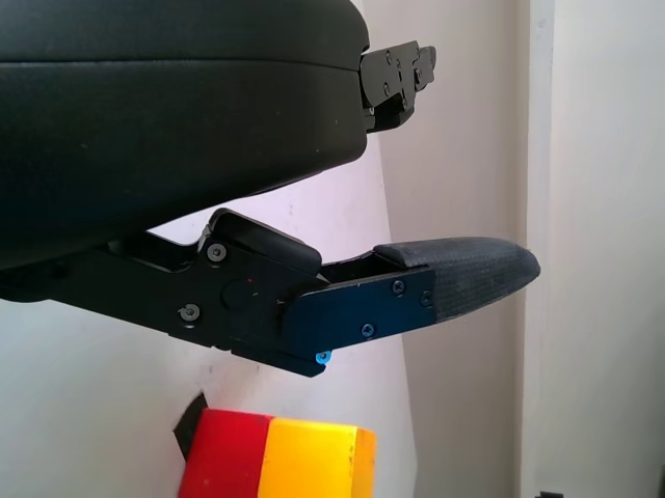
point 626,83 camera depth: 19.1 in.
camera range gap point 584,381 over point 567,76: 6.7 in.
nearest pick (point 152,395, point 520,353): Point 152,395.
